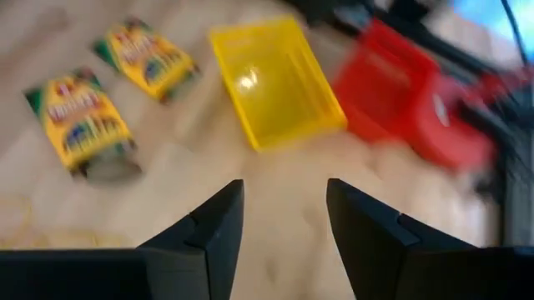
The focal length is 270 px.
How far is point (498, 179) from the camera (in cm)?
39.2
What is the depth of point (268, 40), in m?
0.35
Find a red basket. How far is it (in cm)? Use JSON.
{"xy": [382, 84], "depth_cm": 41.2}
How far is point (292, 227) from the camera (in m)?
0.32
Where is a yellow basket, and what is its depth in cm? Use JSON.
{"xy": [288, 108], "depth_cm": 36.6}
